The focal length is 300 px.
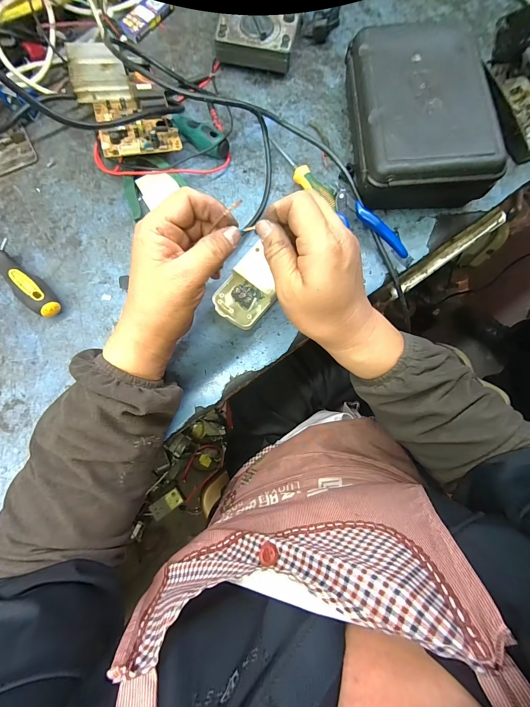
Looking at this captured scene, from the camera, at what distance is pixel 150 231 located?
0.236 meters

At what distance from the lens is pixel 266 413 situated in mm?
487

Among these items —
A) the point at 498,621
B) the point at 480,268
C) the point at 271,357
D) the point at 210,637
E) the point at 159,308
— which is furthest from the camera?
the point at 480,268

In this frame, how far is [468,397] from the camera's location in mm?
288

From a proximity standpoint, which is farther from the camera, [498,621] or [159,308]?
[159,308]

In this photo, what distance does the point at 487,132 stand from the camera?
35.3cm

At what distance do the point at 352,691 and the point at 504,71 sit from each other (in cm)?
70.8

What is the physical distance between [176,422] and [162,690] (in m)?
0.219

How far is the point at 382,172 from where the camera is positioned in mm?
352

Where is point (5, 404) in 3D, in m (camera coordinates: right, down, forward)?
(-0.301, 0.059, 0.352)

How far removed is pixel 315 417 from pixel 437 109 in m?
0.446

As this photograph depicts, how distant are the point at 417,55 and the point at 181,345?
1.543ft

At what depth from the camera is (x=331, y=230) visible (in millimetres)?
232

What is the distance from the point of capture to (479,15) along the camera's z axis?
1.636 ft

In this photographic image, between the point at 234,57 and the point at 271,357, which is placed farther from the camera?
the point at 234,57

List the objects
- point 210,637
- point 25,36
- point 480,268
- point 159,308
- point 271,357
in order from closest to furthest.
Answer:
1. point 210,637
2. point 159,308
3. point 271,357
4. point 25,36
5. point 480,268

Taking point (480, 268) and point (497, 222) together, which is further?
point (480, 268)

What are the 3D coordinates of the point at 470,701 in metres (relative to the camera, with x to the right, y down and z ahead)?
(0.096, 0.163, 0.142)

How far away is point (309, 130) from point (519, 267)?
1.431 metres

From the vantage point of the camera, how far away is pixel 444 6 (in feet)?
1.640

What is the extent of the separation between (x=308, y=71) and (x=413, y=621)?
0.649 m

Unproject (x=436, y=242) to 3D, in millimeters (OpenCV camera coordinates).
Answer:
(230, -149, 406)

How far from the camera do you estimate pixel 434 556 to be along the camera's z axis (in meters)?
0.202
